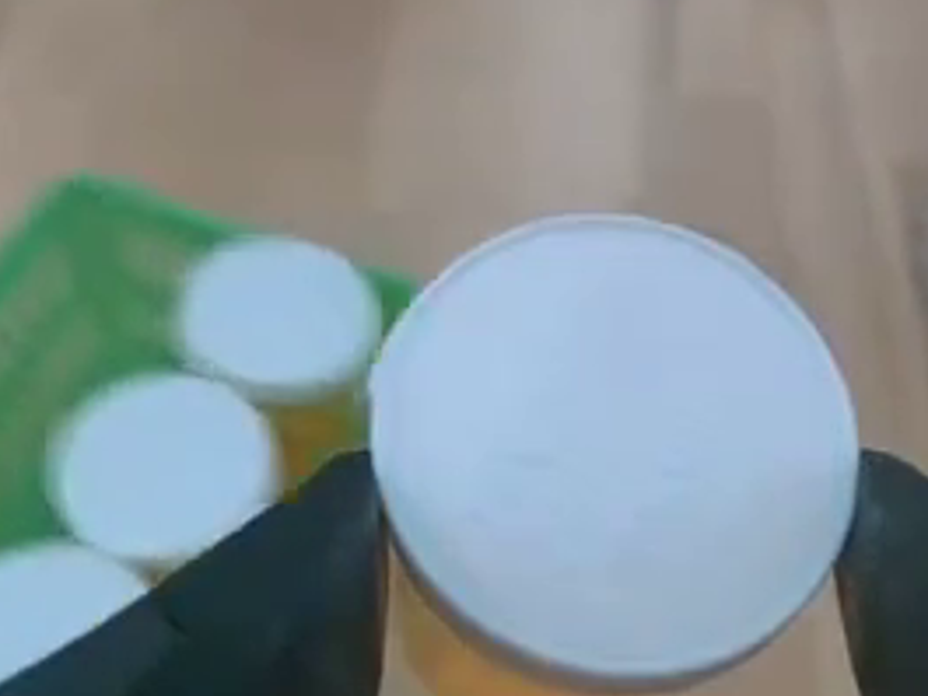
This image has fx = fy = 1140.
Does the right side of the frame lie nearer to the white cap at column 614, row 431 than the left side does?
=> yes
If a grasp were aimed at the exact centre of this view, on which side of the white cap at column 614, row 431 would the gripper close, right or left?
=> left
